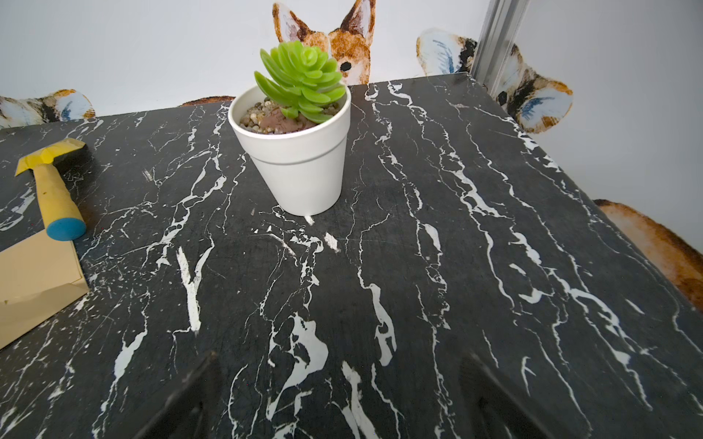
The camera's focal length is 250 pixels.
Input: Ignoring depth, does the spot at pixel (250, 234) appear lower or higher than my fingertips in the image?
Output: Higher.
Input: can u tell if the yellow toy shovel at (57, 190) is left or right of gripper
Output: Left.
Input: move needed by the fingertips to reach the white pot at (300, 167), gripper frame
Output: Left 0.031 metres, up 0.041 metres and forward 0.115 metres.
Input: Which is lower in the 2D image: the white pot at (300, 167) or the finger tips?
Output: The finger tips.
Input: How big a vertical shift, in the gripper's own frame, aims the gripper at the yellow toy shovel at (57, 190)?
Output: Up 0.009 metres.
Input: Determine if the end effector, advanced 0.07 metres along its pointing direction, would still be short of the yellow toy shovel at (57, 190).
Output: Yes.
